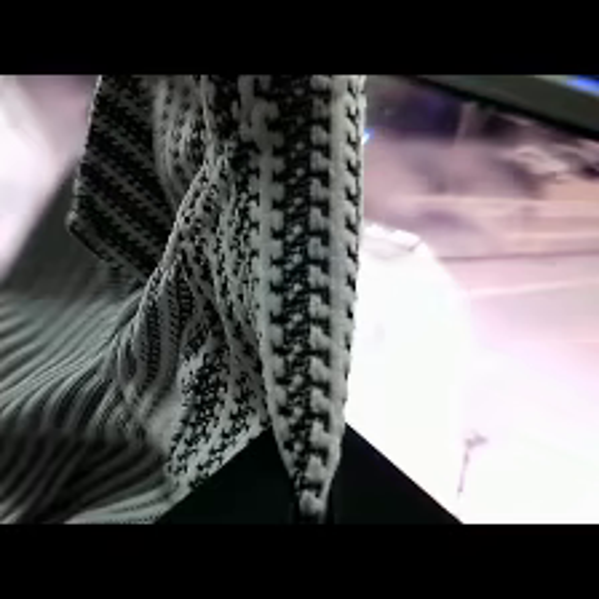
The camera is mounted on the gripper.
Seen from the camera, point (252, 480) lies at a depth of 0.119 metres.
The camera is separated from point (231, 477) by 0.120 metres.
